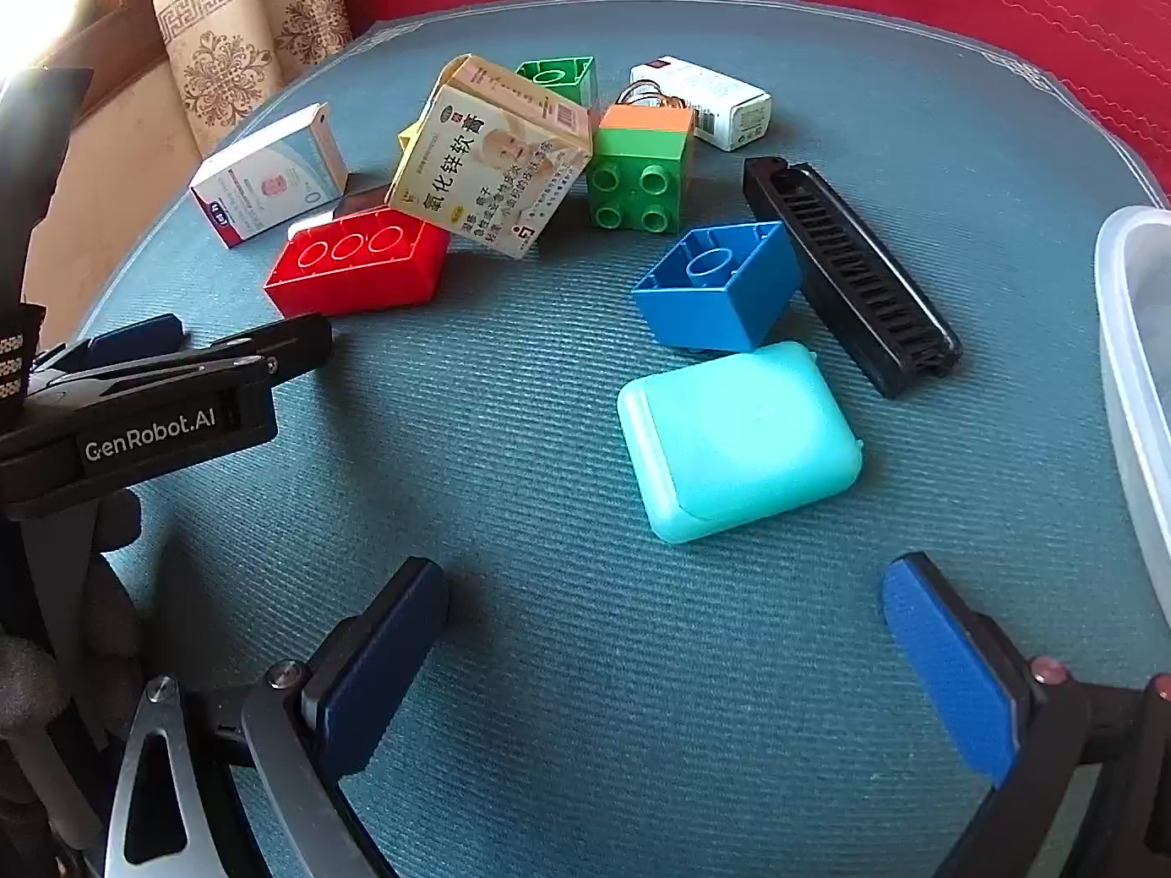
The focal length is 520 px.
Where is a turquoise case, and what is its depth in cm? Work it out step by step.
Pixel: (737, 439)
Endpoints: (635, 468), (838, 408)
Size in pixels = √((838 − 635)² + (468 − 408)²) = 212 px
Physical size ≈ 4.7 cm
Distance from the camera = focal length × physical size ÷ size in pixels = 520 × 4.7 ÷ 212 = 11.5 cm
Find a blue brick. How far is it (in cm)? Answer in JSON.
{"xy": [708, 308], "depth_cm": 11.8}
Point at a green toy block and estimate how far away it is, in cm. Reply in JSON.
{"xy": [638, 171], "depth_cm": 15.0}
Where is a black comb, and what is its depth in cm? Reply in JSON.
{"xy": [858, 290], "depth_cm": 13.7}
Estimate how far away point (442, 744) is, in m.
0.089
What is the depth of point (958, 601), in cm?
8.2
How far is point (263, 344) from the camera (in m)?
0.113
